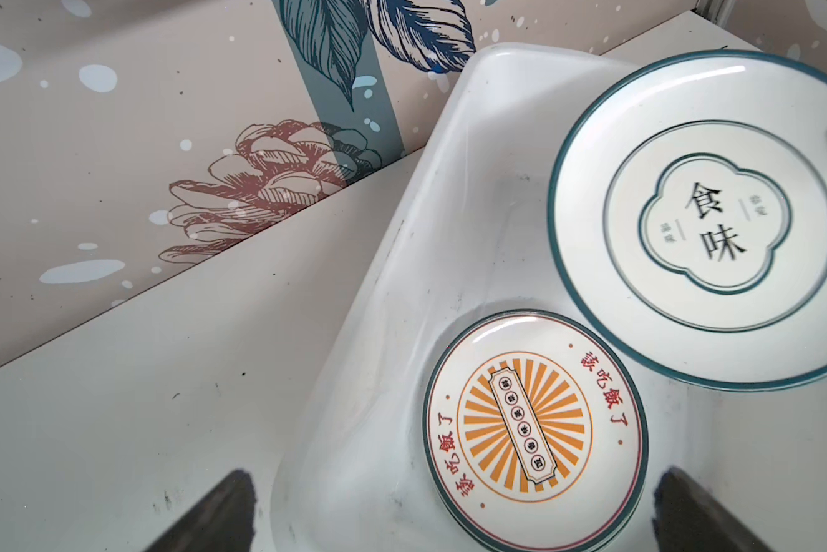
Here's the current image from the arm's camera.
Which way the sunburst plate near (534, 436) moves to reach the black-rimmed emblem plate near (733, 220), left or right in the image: right.
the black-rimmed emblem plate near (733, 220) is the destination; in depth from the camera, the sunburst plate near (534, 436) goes closer
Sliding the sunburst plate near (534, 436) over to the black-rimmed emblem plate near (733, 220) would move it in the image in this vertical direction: up.
